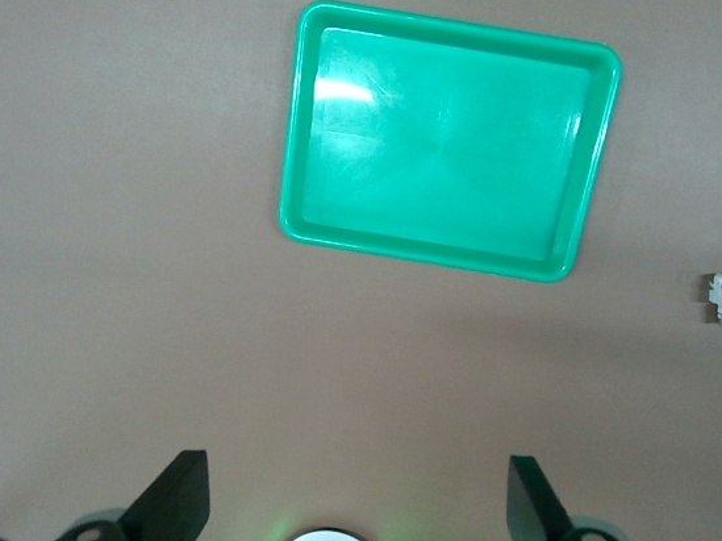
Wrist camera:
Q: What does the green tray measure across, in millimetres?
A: Probably around 336 mm.
